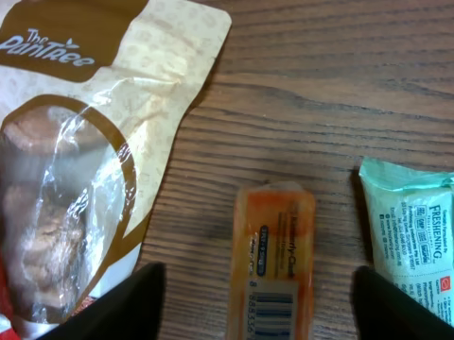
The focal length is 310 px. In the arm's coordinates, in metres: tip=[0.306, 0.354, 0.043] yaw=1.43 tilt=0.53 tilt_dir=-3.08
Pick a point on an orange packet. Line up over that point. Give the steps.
Orange packet: pixel (270, 313)
Going straight down, the gripper lands at: (259, 281)
Offset right in the picture ≈ 0.004 m
Offset up in the picture ≈ -0.007 m
Picture right, in the arm's axes = (cos(yaw), sin(yaw)) = (cos(1.43), sin(1.43)) = (0.140, 0.990)
Picture up, in the arm's axes = (-sin(yaw), cos(yaw)) = (-0.990, 0.140)
Move = offset right × picture right + offset up × picture up = 0.004 × (0.140, 0.990) + (-0.007) × (-0.990, 0.140) = (0.007, 0.003) m
Target = tip + move = (0.306, 0.354) + (0.007, 0.003) = (0.313, 0.357) m
Distance to move = √(0.007² + 0.003²) = 0.008 m
Lined up before moving (within 0.02 m)? 0.008 < 0.02, so yes
